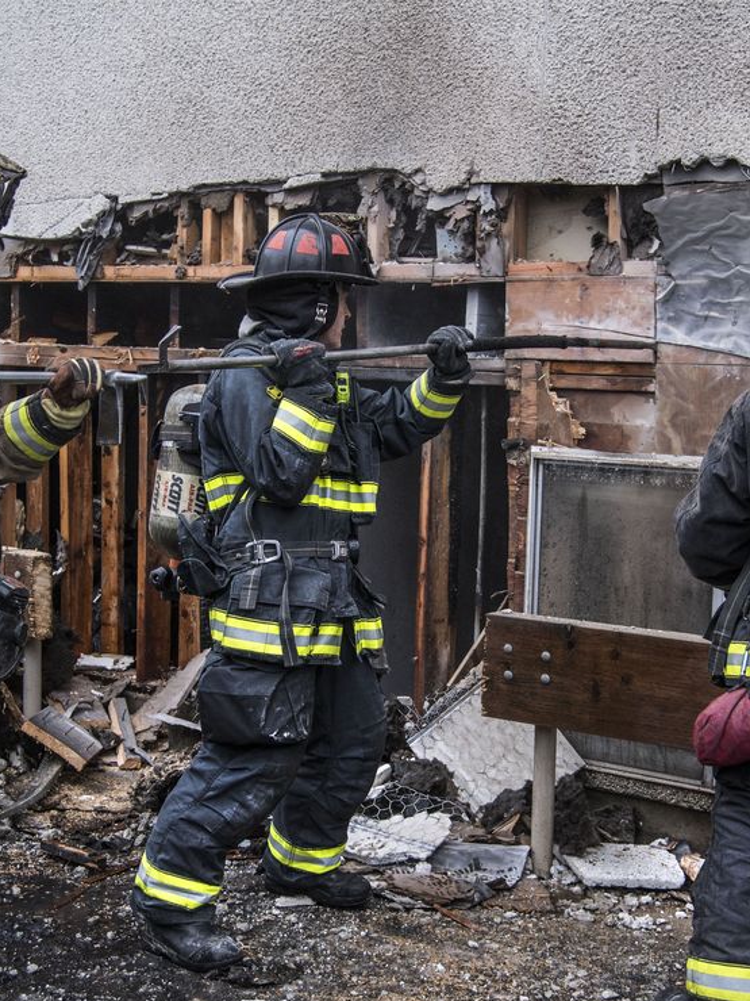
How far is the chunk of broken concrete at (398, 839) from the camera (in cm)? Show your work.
Edges: (346, 842), (447, 837)
Actual size ≈ 36.8 cm
Size in the image = sqrt((447 - 346)^2 + (842 - 837)^2) = 101 px
Focal length ≈ 1370 px
Depth = focal length * actual size / size in the image = 1370 * 36.8 / 101 = 499.2 cm
